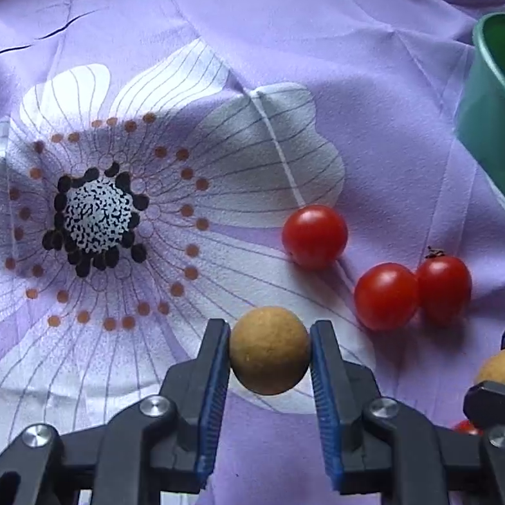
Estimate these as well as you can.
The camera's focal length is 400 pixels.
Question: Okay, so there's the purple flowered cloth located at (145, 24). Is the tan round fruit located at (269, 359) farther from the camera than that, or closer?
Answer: Closer

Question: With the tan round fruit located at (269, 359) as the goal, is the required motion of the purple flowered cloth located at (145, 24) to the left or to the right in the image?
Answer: Right

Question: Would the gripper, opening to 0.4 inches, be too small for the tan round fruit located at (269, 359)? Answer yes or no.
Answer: Yes

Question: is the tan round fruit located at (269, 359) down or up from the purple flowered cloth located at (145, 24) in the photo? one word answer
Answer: Down

